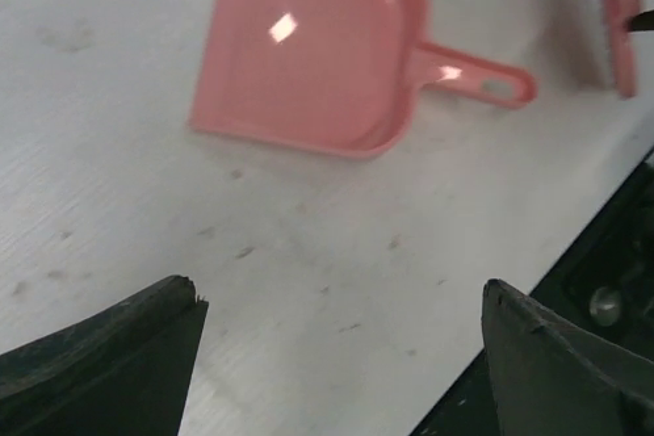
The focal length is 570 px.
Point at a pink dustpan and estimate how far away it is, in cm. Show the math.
Pixel: (315, 33)
Endpoints: (213, 12), (534, 81)
Size in pixels = sqrt((534 - 213)^2 + (81 - 12)^2) = 328 px
Physical size: about 20.3 cm
Depth = focal length * physical size / size in pixels = 570 * 20.3 / 328 = 35.3 cm
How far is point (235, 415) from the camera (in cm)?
31.5
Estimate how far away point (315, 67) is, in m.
0.35
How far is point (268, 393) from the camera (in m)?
0.32
